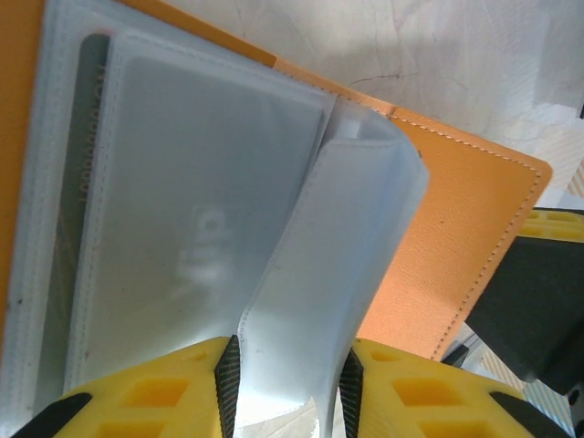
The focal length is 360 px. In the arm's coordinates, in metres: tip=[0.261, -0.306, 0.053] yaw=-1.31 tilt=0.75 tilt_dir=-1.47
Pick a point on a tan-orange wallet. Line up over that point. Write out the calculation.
Tan-orange wallet: pixel (485, 187)
Spot straight below the gripper: (253, 323)
Offset right in the image ≈ 0.073 m
Offset up in the image ≈ 0.028 m
Image right, in the arm's axes = (cos(yaw), sin(yaw)) = (cos(-1.31), sin(-1.31)) = (0.258, -0.966)
Image up, in the arm's axes = (-sin(yaw), cos(yaw)) = (0.966, 0.258)
Move = offset right * image right + offset up * image up = 0.073 * (0.258, -0.966) + 0.028 * (0.966, 0.258) = (0.046, -0.063) m
New position = tip + move = (0.261, -0.306) + (0.046, -0.063) = (0.307, -0.369) m
Distance to move = sqrt(0.046^2 + (-0.063)^2) = 0.078 m
Lined up already (within 0.02 m)? 0.078 >= 0.02, so no
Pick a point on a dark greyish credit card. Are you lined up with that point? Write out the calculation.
Dark greyish credit card: pixel (94, 47)
Spot straight below the gripper: (253, 323)
Offset right in the image ≈ -0.018 m
Offset up in the image ≈ 0.072 m
Image right, in the arm's axes = (cos(yaw), sin(yaw)) = (cos(-1.31), sin(-1.31)) = (0.258, -0.966)
Image up, in the arm's axes = (-sin(yaw), cos(yaw)) = (0.966, 0.258)
Move = offset right * image right + offset up * image up = -0.018 * (0.258, -0.966) + 0.072 * (0.966, 0.258) = (0.065, 0.036) m
New position = tip + move = (0.261, -0.306) + (0.065, 0.036) = (0.326, -0.270) m
Distance to move = sqrt(0.065^2 + 0.036^2) = 0.074 m
Lined up (within 0.02 m)? 0.074 >= 0.02, so no
